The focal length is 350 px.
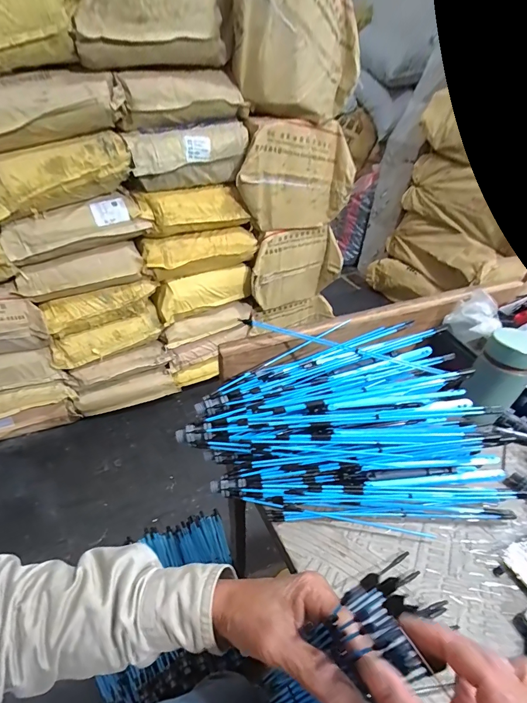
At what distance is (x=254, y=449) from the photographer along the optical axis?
1.152 feet

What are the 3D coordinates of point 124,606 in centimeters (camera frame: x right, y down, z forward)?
(-10.3, 19.1, 22.2)

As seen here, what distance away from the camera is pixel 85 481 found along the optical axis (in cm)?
114.3

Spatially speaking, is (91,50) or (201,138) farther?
(201,138)

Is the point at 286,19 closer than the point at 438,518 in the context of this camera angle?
No

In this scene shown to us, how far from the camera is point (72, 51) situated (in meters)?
0.976

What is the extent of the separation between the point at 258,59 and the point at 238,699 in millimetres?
1433

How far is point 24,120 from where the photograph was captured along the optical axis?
0.944 metres

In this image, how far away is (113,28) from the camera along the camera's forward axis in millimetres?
994

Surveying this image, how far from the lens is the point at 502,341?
446mm

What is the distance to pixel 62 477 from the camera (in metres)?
1.147

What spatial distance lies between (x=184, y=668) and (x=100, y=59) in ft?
4.550

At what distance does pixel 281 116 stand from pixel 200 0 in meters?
0.329

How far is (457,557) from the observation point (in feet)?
1.066

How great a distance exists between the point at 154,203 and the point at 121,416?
0.781m

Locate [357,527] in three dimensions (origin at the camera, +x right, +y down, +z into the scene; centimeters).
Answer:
(9.8, 19.0, 34.3)

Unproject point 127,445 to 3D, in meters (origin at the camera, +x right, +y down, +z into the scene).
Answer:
(-0.527, 0.384, 1.280)

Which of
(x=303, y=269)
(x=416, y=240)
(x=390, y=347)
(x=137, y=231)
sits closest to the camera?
(x=390, y=347)

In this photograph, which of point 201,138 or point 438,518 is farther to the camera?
point 201,138

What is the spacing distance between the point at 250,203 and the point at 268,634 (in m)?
1.282

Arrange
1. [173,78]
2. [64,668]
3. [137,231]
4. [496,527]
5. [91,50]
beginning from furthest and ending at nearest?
[137,231] → [173,78] → [91,50] → [496,527] → [64,668]

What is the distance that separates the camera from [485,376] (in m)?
0.462

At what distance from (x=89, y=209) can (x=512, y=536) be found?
4.135 feet
